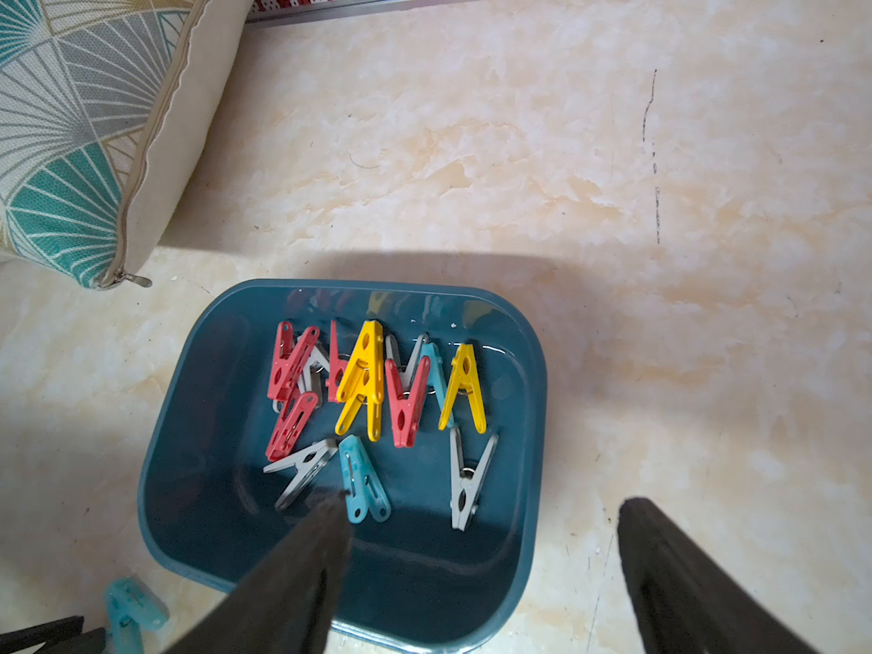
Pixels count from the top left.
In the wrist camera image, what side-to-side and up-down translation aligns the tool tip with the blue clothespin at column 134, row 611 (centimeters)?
Left: 24.9 cm, down: 20.5 cm.
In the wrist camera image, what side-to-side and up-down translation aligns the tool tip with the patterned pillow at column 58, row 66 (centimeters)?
Left: 29.9 cm, up: 12.4 cm.
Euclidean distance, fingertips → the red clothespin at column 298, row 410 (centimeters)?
About 21.5 cm.
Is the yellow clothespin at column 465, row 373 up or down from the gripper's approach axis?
Down.
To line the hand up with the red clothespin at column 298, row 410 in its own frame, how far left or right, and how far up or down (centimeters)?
Left: 13.1 cm, down: 8.4 cm.
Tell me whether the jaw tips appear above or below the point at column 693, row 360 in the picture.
Below.
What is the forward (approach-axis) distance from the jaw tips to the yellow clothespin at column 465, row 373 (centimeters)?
About 14.3 cm.
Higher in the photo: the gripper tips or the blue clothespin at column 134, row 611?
The gripper tips.
